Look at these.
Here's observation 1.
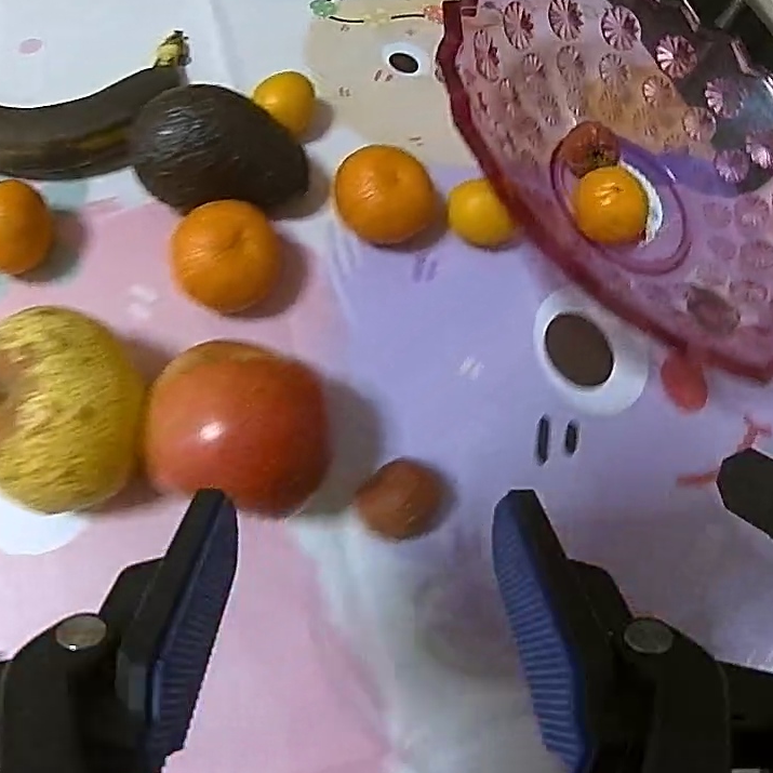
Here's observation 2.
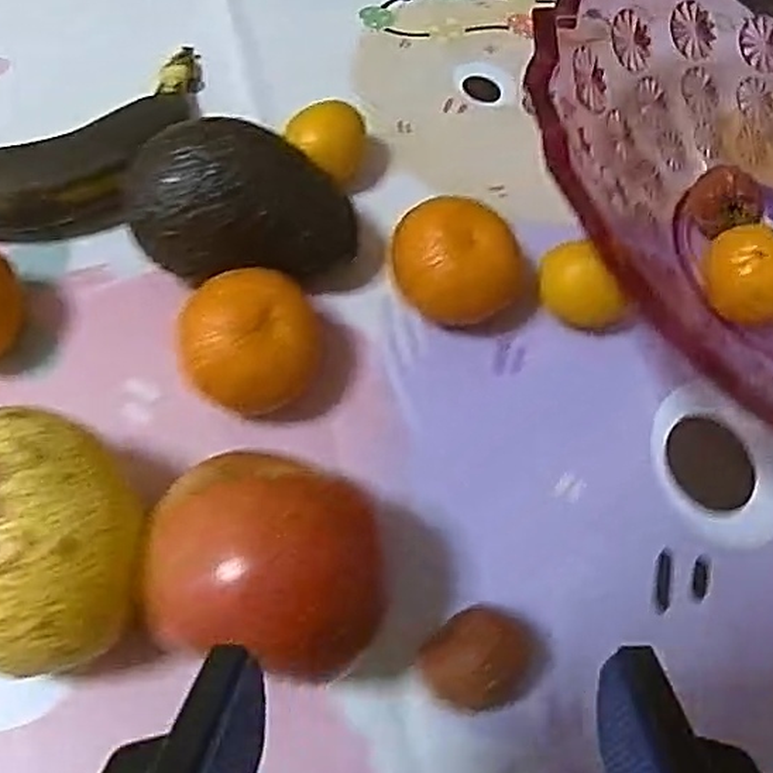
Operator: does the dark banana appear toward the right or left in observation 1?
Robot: left
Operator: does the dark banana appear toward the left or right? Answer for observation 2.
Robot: left
